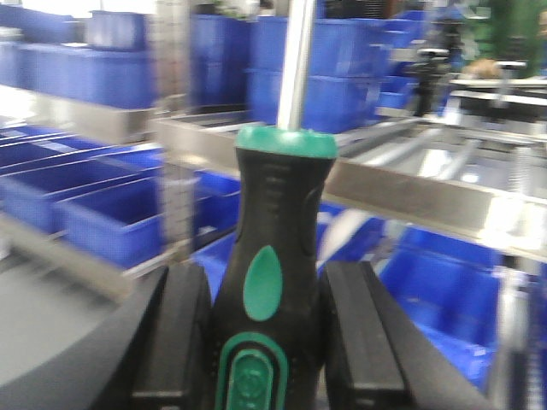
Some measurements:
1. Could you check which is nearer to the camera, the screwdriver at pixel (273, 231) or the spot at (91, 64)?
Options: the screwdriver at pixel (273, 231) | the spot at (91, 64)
the screwdriver at pixel (273, 231)
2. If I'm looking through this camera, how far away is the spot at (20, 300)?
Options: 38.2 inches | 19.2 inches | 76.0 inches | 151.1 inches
76.0 inches
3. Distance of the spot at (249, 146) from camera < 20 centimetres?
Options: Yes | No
Yes
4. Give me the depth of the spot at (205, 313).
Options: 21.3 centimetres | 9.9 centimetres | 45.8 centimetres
9.9 centimetres
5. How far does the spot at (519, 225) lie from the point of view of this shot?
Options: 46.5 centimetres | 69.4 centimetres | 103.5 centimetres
69.4 centimetres
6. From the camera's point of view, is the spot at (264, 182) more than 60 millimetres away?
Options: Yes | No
Yes
